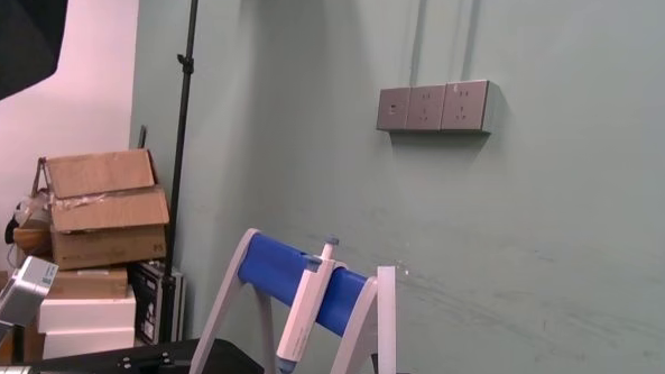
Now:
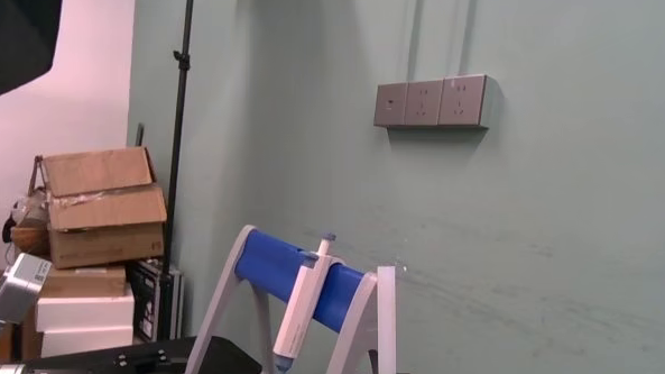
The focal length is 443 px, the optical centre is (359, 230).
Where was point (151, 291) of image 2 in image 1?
[153, 293]
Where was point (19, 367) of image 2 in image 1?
[25, 369]
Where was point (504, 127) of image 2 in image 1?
[506, 132]
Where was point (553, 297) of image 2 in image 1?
[554, 301]
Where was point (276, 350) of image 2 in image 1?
[279, 354]
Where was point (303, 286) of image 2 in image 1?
[306, 290]
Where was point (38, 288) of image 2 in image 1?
[46, 290]
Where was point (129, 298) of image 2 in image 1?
[131, 300]
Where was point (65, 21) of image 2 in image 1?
[69, 24]
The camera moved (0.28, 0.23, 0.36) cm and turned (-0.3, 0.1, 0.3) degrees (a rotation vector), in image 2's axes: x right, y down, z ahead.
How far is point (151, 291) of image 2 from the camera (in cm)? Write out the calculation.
Same point in image 1: (153, 293)
Lens distortion: small
With the camera's turn undone = (153, 293) rotated by (0.3, -0.1, -0.3) degrees = (153, 292)
Shift in x = 153 − 151 = 2 px, too small to triangulate
Depth by eye ≈ 166.3 cm
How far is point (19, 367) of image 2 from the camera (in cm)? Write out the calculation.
Same point in image 1: (25, 369)
Lens distortion: small
With the camera's turn undone = (25, 369) rotated by (0.3, -0.1, -0.3) degrees = (25, 368)
Shift in x = 25 − 19 = 6 px, too small to triangulate
Depth by eye ≈ 40.9 cm
